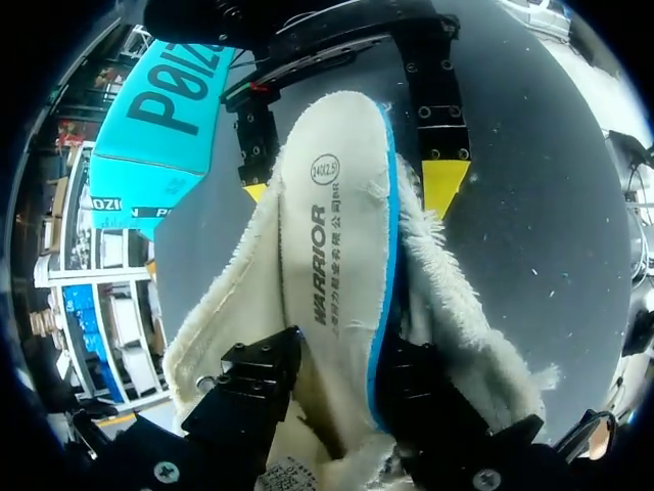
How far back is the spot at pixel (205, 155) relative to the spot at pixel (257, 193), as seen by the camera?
3.8 inches.
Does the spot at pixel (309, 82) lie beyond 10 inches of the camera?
Nope.
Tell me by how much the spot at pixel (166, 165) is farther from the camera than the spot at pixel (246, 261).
3.1 inches.
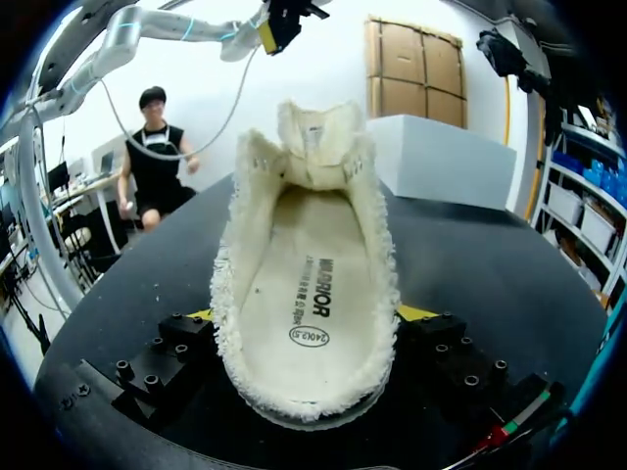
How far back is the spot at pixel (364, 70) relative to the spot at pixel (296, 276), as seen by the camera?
39.6 inches.
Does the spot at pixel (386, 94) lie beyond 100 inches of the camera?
Nope.
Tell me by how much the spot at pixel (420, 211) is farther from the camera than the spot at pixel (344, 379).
8.4 inches.
